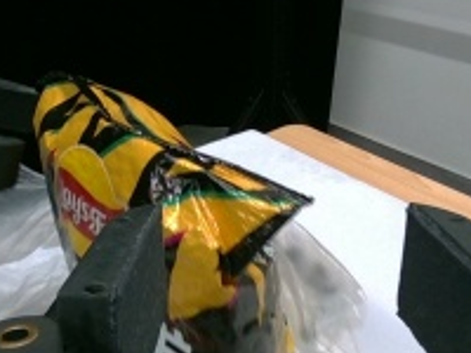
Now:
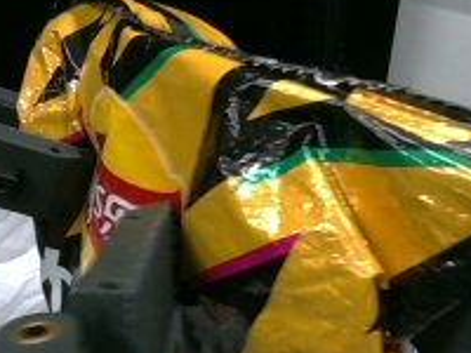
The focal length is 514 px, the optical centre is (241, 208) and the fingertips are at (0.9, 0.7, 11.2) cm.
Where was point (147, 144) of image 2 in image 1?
[106, 182]
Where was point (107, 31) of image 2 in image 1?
[87, 113]
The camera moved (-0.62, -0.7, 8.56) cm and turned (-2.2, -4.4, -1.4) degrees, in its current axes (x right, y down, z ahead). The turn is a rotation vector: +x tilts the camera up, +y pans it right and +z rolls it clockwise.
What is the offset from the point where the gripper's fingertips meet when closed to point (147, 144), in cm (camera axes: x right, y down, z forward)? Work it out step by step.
In image 1: (106, 182)
Lens distortion: too large to triangulate
Depth by eye ≈ 10.6 cm
Right of the camera = (x − centre x) × depth ÷ focal length = (147 − 241) × 10.6 ÷ 514 = -1.9 cm
Down from the camera = (y − centre y) × depth ÷ focal length = (144 − 208) × 10.6 ÷ 514 = -1.3 cm
Offset = (right, down, depth) − fingertips = (-1.9, -1.3, 10.6) − (0.9, 0.7, 11.2) = (-2.8, -2.0, -0.6) cm
If I closed now, would that point be between the fingertips? no
